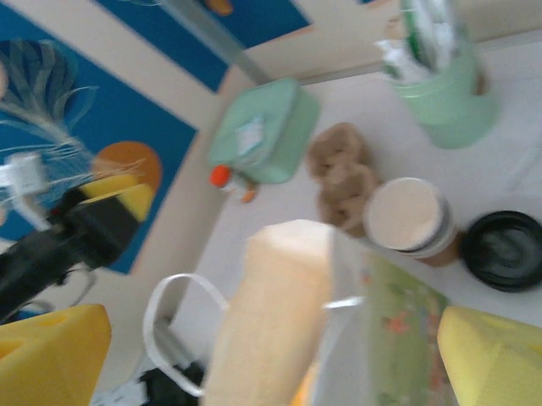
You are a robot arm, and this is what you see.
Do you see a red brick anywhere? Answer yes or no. no
Locate a white paper bag and estimate the distance from the camera (cm). (296, 339), 30.2 centimetres
The gripper needs to line up with the round black lid at (506, 249); what side-to-side move does that take? Report lengths in cm. Reply in plain English. Just about 27.0 centimetres to the right.
